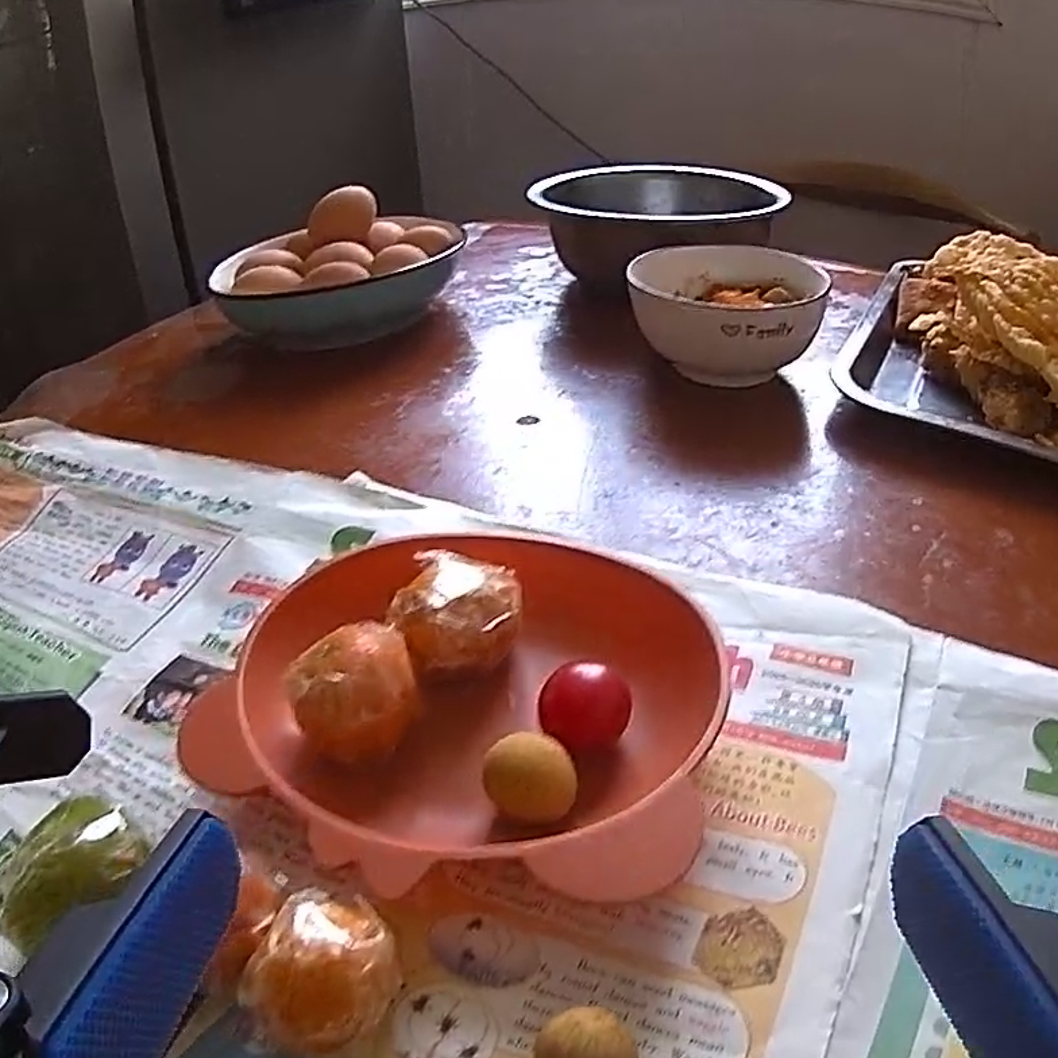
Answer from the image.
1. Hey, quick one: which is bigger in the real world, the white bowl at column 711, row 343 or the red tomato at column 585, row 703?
The white bowl
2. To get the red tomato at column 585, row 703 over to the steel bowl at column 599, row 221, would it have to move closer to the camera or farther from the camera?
Farther
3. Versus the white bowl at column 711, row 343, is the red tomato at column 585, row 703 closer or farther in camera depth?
Closer
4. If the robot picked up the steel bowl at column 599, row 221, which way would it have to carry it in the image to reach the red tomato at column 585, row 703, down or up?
Down
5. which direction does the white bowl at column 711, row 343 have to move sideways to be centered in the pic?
Left
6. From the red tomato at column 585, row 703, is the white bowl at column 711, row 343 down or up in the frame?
Up
